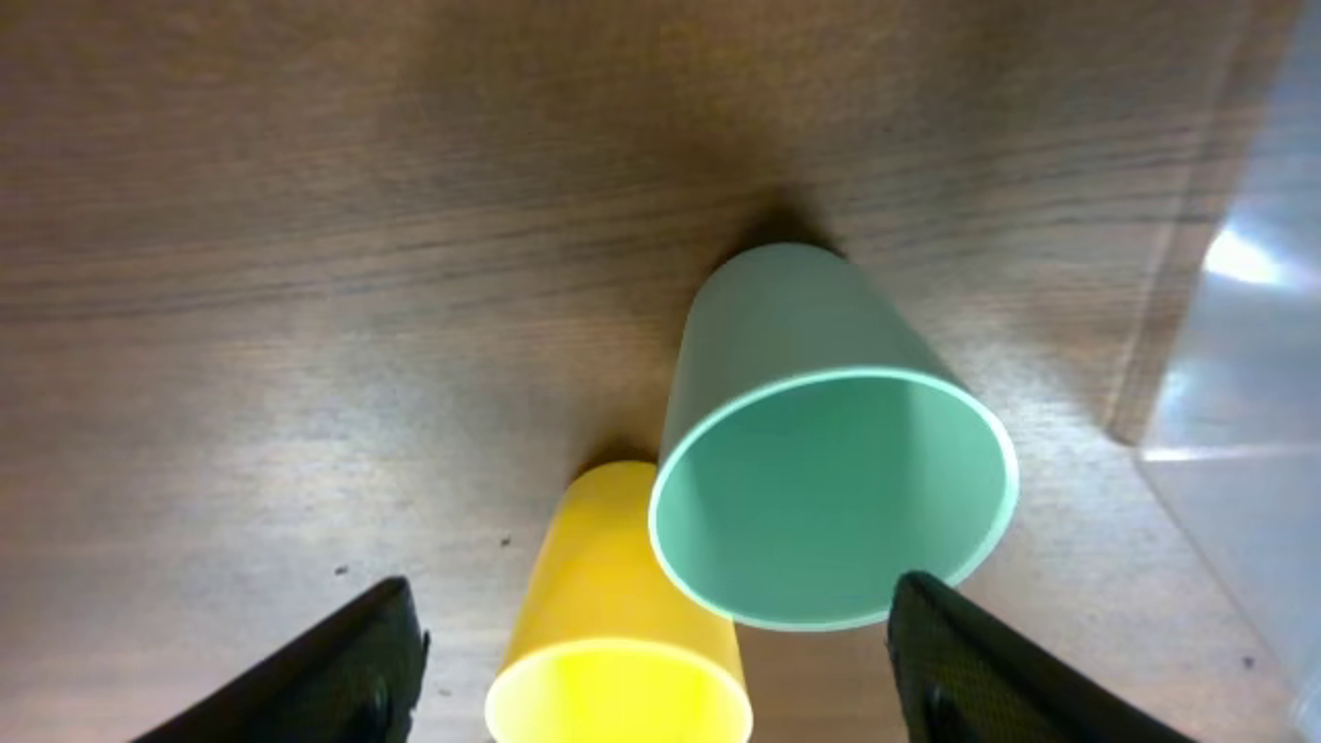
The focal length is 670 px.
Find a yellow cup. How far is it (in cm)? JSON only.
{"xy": [622, 671], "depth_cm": 23.7}
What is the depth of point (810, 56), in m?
0.173
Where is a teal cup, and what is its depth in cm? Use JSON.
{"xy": [836, 483], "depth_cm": 18.8}
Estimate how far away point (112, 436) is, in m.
0.252
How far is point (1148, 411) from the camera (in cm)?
23.1
